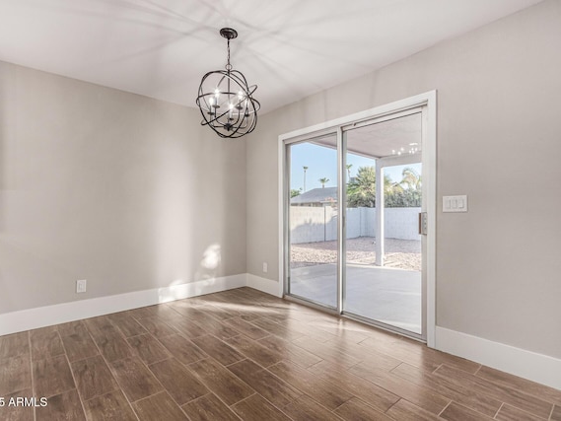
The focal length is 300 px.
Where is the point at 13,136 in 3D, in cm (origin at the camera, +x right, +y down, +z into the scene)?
(-257, -71, 300)

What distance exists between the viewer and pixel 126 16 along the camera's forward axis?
88.2 inches

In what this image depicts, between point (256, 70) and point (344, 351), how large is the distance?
2774 mm

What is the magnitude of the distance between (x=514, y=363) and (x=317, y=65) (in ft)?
9.70

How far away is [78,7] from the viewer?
2.15 metres

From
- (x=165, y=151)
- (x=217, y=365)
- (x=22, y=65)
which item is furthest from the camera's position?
(x=165, y=151)

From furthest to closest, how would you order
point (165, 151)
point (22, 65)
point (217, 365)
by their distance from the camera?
point (165, 151) > point (22, 65) > point (217, 365)

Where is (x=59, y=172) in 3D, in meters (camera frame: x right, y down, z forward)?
(-2.30, -0.40, 3.23)

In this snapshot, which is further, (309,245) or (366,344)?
(309,245)

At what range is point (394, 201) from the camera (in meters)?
2.91

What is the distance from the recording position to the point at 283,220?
13.4 ft

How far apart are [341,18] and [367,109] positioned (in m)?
1.02

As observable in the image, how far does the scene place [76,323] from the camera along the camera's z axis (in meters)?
3.18

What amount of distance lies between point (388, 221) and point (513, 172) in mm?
1114

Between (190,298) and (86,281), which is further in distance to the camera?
(190,298)

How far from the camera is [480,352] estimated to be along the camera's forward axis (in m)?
2.22

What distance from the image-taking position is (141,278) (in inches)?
147

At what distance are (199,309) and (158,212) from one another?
1317mm

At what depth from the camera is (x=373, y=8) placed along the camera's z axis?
2.09 metres

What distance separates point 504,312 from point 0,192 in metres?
4.45

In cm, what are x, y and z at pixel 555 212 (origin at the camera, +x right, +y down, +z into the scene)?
(183, 1, 191)

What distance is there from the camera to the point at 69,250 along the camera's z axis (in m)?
3.26

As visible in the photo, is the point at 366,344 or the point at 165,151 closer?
the point at 366,344
